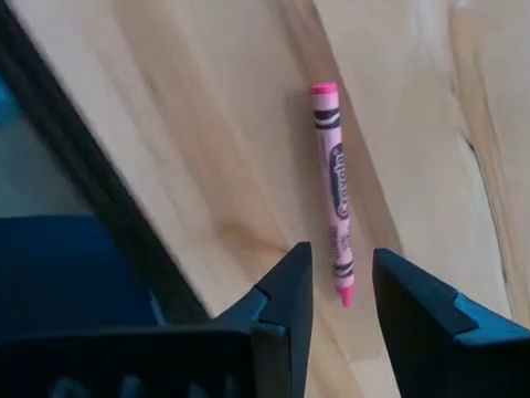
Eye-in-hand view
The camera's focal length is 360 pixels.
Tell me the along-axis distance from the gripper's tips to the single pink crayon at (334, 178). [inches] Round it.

1 in.

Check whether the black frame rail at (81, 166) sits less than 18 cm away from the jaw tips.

Yes.

